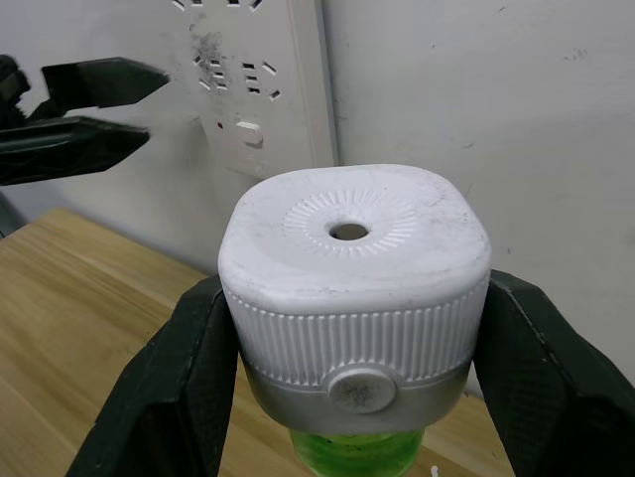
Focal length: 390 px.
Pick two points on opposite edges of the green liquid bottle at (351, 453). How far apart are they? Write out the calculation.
Real size ≈ 3.2 cm
Edges: (295, 453), (418, 454)
Size in the image = √((418 − 295)² + (454 − 453)²) = 123 px
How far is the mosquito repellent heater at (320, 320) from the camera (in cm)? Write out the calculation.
Real size ≈ 4.9 cm
Edges: (233, 320), (480, 320)
Size in the image = 480 − 233 = 247 px
Distance = focal length × real size ÷ size in the image = 390 × 4.9 ÷ 247 = 7.7 cm
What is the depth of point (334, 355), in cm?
7.0
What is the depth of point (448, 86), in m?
0.173
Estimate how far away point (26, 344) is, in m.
0.390
